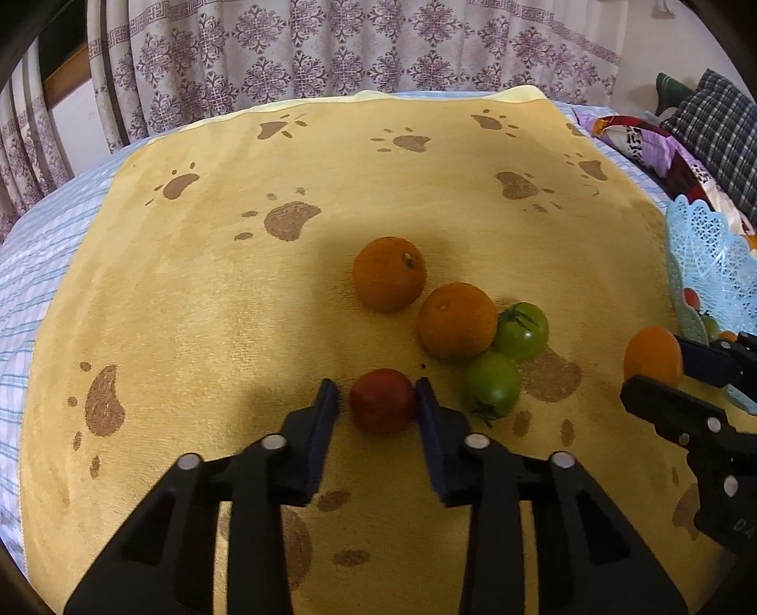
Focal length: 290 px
How broad is the orange fruit near [390, 267]? Use centimetres. Answer in JSON.
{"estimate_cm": 3.8}
Please compute the straight-line distance between the red fruit near [382, 398] and the orange fruit near [390, 267]. Use centimetres. Answer in JSON.
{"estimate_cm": 6.0}
closer to camera: the orange fruit near [390, 267] or the red fruit near [382, 398]? Answer in JSON.
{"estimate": "red fruit"}
